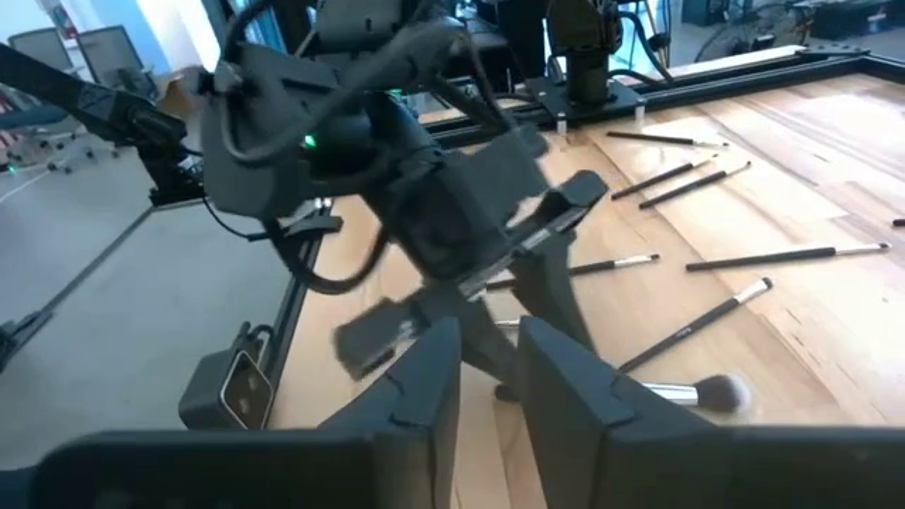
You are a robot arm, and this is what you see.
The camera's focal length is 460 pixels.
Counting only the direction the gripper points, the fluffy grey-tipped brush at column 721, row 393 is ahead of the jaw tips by 11.7 cm.
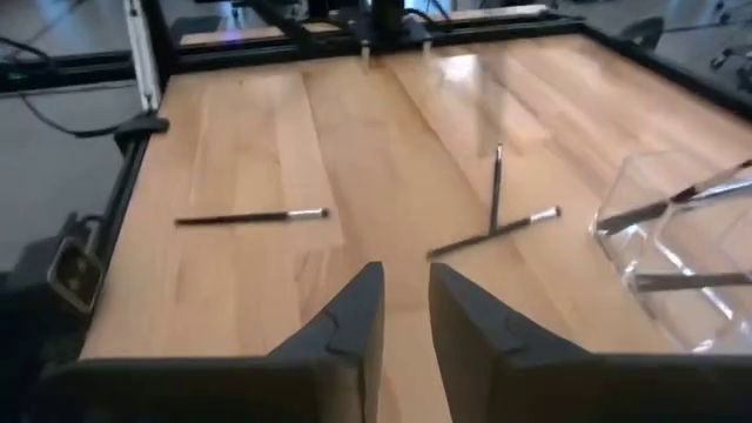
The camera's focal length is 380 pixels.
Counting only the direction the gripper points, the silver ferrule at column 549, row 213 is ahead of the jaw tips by 23.6 cm.
